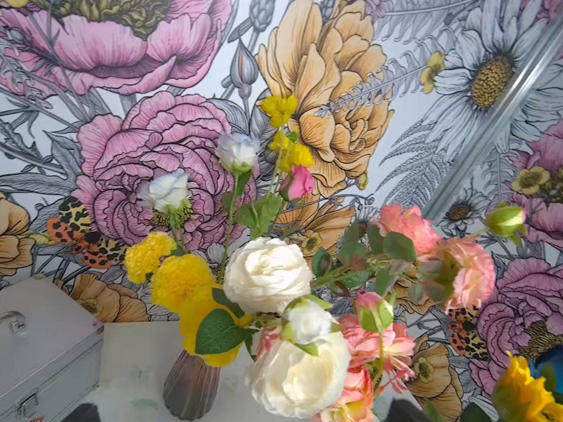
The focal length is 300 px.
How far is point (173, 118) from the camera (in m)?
0.48
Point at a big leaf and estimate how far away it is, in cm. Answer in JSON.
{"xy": [221, 335], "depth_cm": 25.2}
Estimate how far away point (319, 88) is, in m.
0.54
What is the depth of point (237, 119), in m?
0.52
